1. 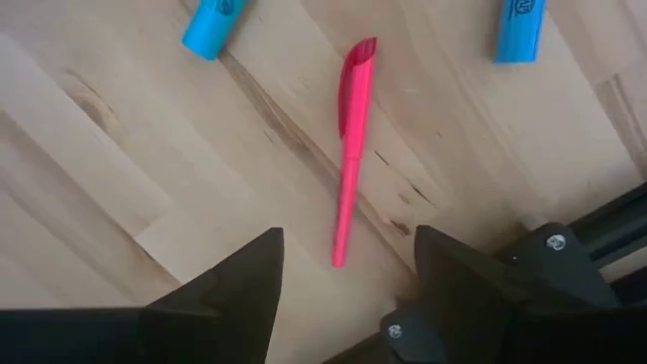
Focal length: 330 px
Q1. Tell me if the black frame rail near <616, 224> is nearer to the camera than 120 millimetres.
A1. No.

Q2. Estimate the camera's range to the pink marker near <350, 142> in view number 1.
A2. 185 millimetres.

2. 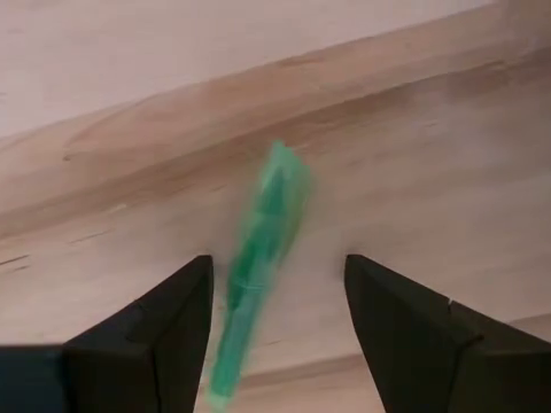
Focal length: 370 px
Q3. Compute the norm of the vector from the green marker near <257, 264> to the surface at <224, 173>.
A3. 29 millimetres.

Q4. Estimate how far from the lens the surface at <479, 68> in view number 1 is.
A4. 173 millimetres.

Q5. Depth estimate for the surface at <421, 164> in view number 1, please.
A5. 195 millimetres.

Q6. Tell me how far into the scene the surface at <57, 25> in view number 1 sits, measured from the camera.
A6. 181 millimetres.

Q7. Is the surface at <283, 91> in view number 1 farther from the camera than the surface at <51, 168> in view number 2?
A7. Yes.

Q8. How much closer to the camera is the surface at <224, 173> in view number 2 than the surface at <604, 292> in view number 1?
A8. 83 millimetres.

